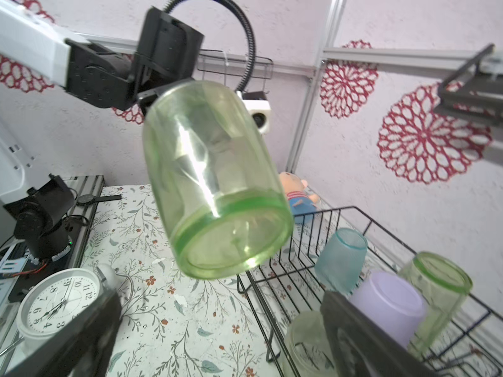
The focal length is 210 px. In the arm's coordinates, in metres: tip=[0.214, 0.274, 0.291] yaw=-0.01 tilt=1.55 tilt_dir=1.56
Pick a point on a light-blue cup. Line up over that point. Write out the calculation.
Light-blue cup: pixel (341, 261)
Going straight down, the gripper lands: below the picture
Error right in the picture ≈ 0.245 m
Error up in the picture ≈ 0.216 m
Picture right, in the arm's axes = (cos(yaw), sin(yaw)) = (cos(-0.01), sin(-0.01)) = (1.000, -0.010)
Picture up, in the arm's axes = (-sin(yaw), cos(yaw)) = (0.010, 1.000)
Move = error right × picture right + error up × picture up = 0.245 × (1.000, -0.010) + 0.216 × (0.010, 1.000) = (0.247, 0.214) m
Goal = tip + move = (0.214, 0.274) + (0.247, 0.214) = (0.461, 0.488) m
Length of the move = √(0.247² + 0.214²) = 0.327 m
Lined up before moving (within 0.02 m)? 0.327 ≥ 0.02, so no
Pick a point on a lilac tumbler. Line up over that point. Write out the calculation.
Lilac tumbler: pixel (386, 310)
Going straight down, the gripper lands: below the picture
Error right in the picture ≈ 0.212 m
Error up in the picture ≈ 0.091 m
Picture right, in the arm's axes = (cos(yaw), sin(yaw)) = (cos(-0.01), sin(-0.01)) = (1.000, -0.010)
Picture up, in the arm's axes = (-sin(yaw), cos(yaw)) = (0.010, 1.000)
Move = error right × picture right + error up × picture up = 0.212 × (1.000, -0.010) + 0.091 × (0.010, 1.000) = (0.213, 0.089) m
Goal = tip + move = (0.214, 0.274) + (0.213, 0.089) = (0.427, 0.363) m
Length of the move = √(0.213² + 0.089²) = 0.231 m
Lined up before moving (within 0.02 m)? 0.231 ≥ 0.02, so no
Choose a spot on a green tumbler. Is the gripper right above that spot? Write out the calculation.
Green tumbler: pixel (435, 294)
Going straight down, the gripper lands: below the picture
Error right in the picture ≈ 0.300 m
Error up in the picture ≈ 0.117 m
Picture right, in the arm's axes = (cos(yaw), sin(yaw)) = (cos(-0.01), sin(-0.01)) = (1.000, -0.010)
Picture up, in the arm's axes = (-sin(yaw), cos(yaw)) = (0.010, 1.000)
Move = error right × picture right + error up × picture up = 0.300 × (1.000, -0.010) + 0.117 × (0.010, 1.000) = (0.301, 0.114) m
Goal = tip + move = (0.214, 0.274) + (0.301, 0.114) = (0.515, 0.388) m
Length of the move = √(0.301² + 0.114²) = 0.322 m
Lined up (within 0.02 m)? 0.322 ≥ 0.02, so no
